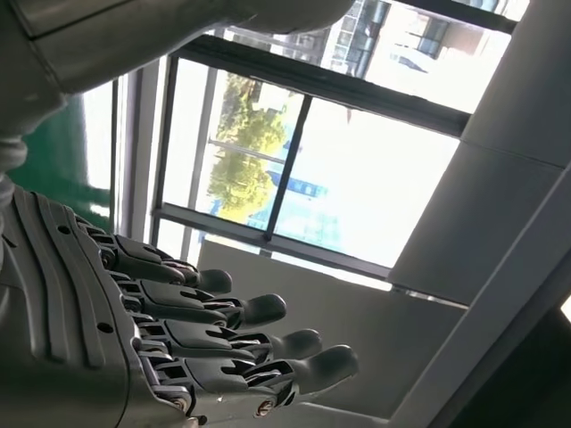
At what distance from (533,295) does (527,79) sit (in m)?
1.18

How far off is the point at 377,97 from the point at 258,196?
35.01 inches

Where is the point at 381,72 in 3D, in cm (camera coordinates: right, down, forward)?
(50.2, -74.3, 204.1)

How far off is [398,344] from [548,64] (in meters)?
1.75

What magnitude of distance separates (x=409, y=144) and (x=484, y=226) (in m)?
0.61

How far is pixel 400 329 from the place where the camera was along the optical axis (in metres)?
2.46

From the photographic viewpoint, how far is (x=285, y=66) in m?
2.06

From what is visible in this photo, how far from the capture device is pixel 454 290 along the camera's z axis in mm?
2286

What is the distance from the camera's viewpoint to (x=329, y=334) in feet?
8.26

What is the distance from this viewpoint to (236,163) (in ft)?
7.62

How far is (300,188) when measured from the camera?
2311mm

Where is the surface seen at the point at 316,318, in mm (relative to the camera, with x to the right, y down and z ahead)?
(196, 677, 2480)

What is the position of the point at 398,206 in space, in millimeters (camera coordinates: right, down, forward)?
(660, -44, 2280)

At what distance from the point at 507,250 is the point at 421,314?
622mm

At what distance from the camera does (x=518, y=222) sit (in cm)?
207.3

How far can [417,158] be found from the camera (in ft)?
7.08

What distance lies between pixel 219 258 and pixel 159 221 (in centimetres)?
45.1

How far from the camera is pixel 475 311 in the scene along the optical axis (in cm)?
226.7
